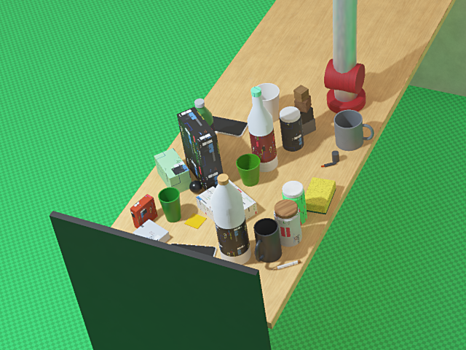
Input: Find the depth of the cup at (170, 203). Round it.
Output: roughly 3.4 m
Input: Tell me the distance between the camera and the tile at (195, 221). Round it.
Output: roughly 3.4 m
Input: how far the cup at (170, 203) from the box at (153, 232)
Round it.
Output: roughly 0.1 m
Input: What's the distance from my viewpoint to the mug at (267, 240)? Round it.
Output: roughly 3.2 m
Input: What depth does the camera see the surface at (175, 127) at? Round it.
Output: roughly 4.9 m
